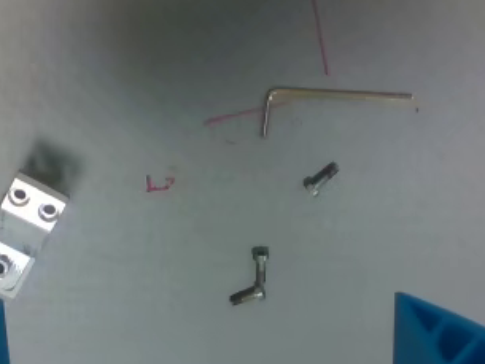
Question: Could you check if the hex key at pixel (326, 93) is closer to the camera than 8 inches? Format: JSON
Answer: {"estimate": false}

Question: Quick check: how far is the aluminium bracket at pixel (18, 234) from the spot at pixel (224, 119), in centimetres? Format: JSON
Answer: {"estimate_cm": 9.1}

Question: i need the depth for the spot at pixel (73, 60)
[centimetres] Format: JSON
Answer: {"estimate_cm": 36.4}

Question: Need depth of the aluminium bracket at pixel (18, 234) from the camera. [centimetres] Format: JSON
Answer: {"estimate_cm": 35.7}

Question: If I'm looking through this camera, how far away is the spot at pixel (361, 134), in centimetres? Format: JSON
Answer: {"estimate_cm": 38.1}

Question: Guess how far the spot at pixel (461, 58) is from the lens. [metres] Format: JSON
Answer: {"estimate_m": 0.374}

